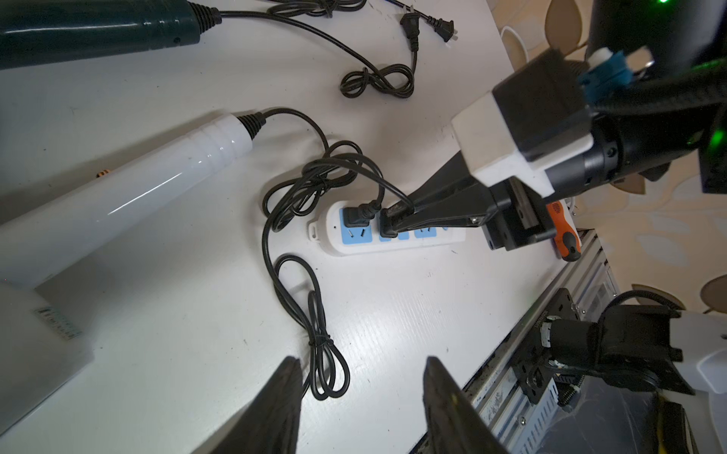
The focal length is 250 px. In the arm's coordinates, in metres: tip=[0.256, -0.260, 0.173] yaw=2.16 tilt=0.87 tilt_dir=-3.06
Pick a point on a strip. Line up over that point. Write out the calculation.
Strip: pixel (354, 247)
Going straight down, the gripper lands at: (276, 330)
Offset right in the image ≈ 0.061 m
Offset up in the image ≈ 0.069 m
Image right, in the arm's axes = (cos(yaw), sin(yaw)) = (cos(2.16), sin(2.16)) = (-0.556, 0.831)
Image up, in the arm's axes = (-sin(yaw), cos(yaw)) = (-0.831, -0.556)
Move = offset right · image right + offset up · image up = 0.061 · (-0.556, 0.831) + 0.069 · (-0.831, -0.556) = (-0.091, 0.012) m
New position = tip + move = (0.256, -0.260) + (-0.091, 0.012) = (0.165, -0.248) m
Distance to move = √((-0.091)² + 0.012²) = 0.092 m
Lined up before the move (within 0.02 m)? 0.092 ≥ 0.02, so no
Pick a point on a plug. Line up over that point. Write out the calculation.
Plug: pixel (387, 233)
Going straight down, the gripper lands at: (276, 330)
Offset right in the image ≈ 0.087 m
Offset up in the image ≈ 0.081 m
Image right, in the arm's axes = (cos(yaw), sin(yaw)) = (cos(2.16), sin(2.16)) = (-0.556, 0.831)
Image up, in the arm's axes = (-sin(yaw), cos(yaw)) = (-0.831, -0.556)
Move = offset right · image right + offset up · image up = 0.087 · (-0.556, 0.831) + 0.081 · (-0.831, -0.556) = (-0.116, 0.027) m
New position = tip + move = (0.256, -0.260) + (-0.116, 0.027) = (0.140, -0.233) m
Distance to move = √((-0.116)² + 0.027²) = 0.119 m
Lined up before the move (within 0.02 m)? 0.119 ≥ 0.02, so no
